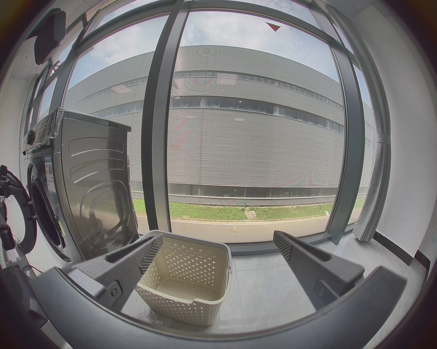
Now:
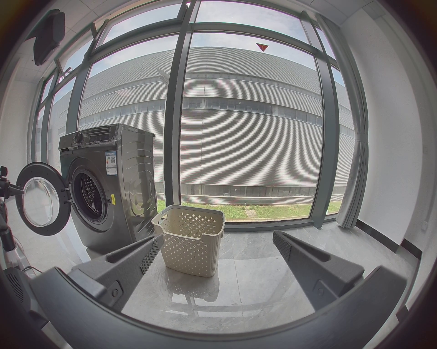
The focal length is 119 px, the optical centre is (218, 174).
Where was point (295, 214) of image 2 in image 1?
[311, 229]
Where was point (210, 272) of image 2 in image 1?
[208, 323]
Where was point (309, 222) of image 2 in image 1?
[326, 237]
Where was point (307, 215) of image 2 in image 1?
[323, 228]
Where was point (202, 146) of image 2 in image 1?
[197, 144]
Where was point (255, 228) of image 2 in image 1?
[265, 250]
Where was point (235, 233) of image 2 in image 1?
[241, 257]
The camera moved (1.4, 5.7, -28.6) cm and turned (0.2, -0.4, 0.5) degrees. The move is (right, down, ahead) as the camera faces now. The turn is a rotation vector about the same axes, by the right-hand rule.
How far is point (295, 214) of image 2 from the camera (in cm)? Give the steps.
In image 1: (311, 229)
Lens distortion: too large to triangulate
Depth ≈ 112.3 cm
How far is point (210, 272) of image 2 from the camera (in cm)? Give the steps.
In image 1: (208, 323)
Lens distortion: too large to triangulate
Depth ≈ 55.5 cm
